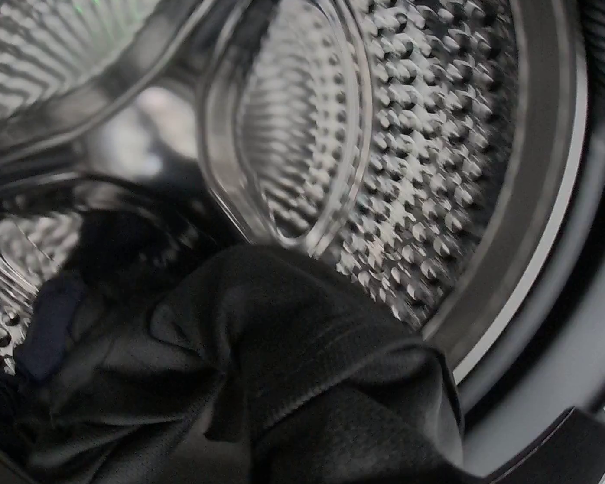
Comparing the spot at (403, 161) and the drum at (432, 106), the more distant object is the spot at (403, 161).
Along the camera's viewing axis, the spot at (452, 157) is 201mm out.
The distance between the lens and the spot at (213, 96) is 150mm.
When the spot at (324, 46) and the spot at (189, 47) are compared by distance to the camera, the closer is the spot at (189, 47).
